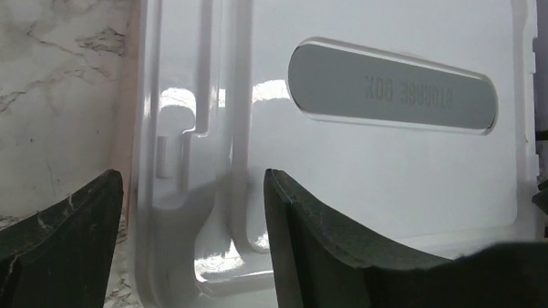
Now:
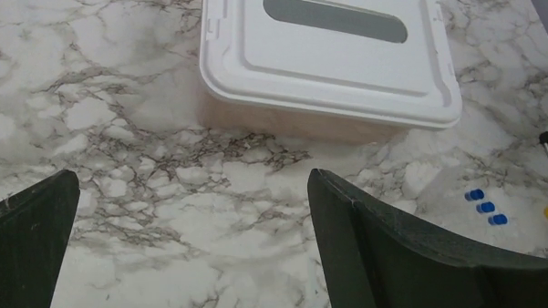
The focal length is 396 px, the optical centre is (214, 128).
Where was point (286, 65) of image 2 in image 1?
hidden
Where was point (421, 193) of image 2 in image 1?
hidden
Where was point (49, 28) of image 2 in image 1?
out of view
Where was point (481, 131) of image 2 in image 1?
hidden
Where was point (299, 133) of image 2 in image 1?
hidden
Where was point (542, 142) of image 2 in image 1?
hidden
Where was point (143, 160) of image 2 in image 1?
out of view
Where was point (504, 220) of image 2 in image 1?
hidden
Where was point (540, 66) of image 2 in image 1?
hidden
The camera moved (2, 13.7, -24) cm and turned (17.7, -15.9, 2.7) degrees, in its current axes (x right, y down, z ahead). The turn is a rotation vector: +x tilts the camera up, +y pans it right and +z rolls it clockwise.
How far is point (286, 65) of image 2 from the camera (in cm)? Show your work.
Same point in image 1: hidden, so can't triangulate
Depth by eye ~ 38.2 cm
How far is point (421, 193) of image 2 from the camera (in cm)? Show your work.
Same point in image 1: hidden, so can't triangulate
Depth by eye ~ 55.2 cm
